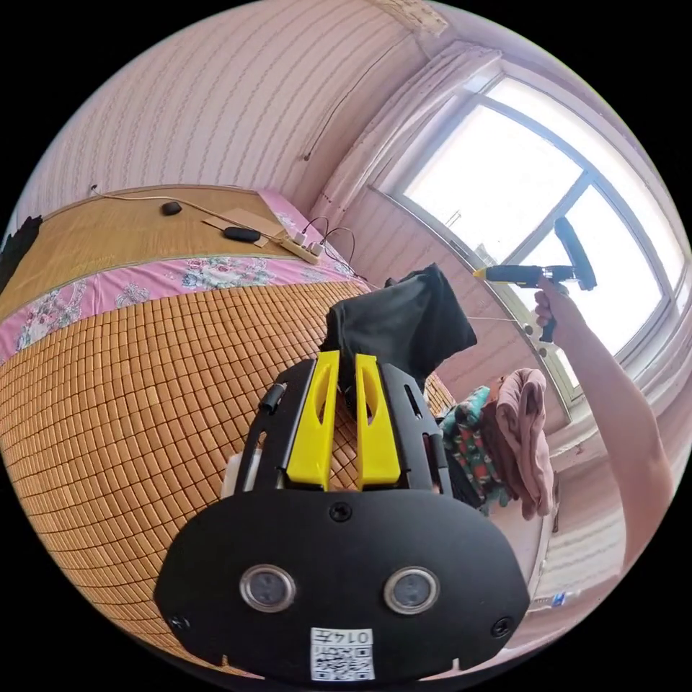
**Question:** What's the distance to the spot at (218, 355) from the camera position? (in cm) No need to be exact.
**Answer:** 46

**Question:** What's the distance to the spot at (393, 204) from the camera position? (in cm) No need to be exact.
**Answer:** 150

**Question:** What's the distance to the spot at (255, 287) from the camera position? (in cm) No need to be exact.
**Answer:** 67

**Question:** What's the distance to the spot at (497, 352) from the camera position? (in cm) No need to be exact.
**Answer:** 129

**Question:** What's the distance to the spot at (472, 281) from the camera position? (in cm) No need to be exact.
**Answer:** 129

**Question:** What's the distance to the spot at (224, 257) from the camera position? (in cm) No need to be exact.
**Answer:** 67

